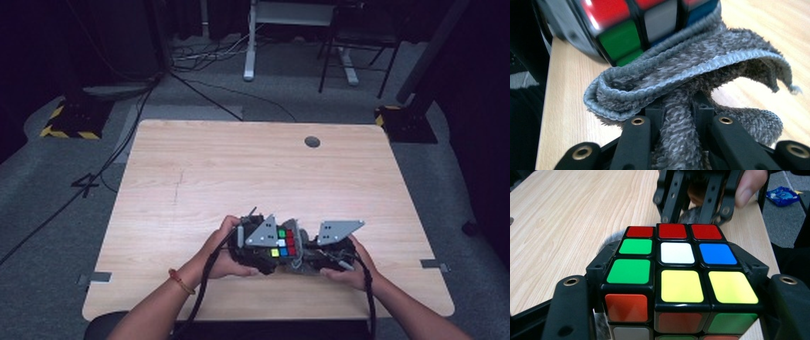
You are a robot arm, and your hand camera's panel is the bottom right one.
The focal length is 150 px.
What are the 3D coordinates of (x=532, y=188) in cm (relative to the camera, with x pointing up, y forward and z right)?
(17.9, 41.2, -34.3)

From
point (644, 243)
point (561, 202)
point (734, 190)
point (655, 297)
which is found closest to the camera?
point (655, 297)

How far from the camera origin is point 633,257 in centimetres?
7.8

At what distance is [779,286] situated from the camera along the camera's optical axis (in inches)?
2.51

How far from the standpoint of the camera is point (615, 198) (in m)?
0.330

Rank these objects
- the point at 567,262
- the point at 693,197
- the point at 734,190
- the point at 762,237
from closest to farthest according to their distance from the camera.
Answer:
the point at 734,190 < the point at 693,197 < the point at 762,237 < the point at 567,262

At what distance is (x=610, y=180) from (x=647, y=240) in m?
0.355

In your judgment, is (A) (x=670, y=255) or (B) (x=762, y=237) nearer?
(A) (x=670, y=255)

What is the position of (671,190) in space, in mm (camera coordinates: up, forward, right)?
(61, 143, 11)

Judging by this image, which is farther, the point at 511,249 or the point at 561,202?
the point at 561,202

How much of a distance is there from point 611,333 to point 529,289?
22.6 cm

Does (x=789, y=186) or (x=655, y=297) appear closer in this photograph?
(x=655, y=297)

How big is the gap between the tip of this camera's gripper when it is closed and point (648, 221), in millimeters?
175

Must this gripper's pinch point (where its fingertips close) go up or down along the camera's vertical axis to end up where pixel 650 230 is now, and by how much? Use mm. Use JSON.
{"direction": "up", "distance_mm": 18}

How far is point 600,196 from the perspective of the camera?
1.124ft

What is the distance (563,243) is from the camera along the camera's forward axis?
0.271m

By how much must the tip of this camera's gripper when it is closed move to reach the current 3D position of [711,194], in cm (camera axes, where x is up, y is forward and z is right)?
(5.2, 1.5, 3.2)

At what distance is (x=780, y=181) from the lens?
1.355m

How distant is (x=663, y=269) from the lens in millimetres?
75

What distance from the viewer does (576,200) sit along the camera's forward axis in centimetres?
34.8

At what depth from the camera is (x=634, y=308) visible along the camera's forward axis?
6.9 centimetres

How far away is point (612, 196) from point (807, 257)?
386 mm

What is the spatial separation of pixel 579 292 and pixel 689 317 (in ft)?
0.154

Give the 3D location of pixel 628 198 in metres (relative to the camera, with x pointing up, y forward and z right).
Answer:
(0.121, 0.324, -0.067)

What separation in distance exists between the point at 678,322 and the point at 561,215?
0.356m

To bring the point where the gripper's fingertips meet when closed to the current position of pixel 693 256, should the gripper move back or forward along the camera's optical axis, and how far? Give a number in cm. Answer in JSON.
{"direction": "back", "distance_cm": 3.1}

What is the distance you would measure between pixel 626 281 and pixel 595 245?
8.50 inches
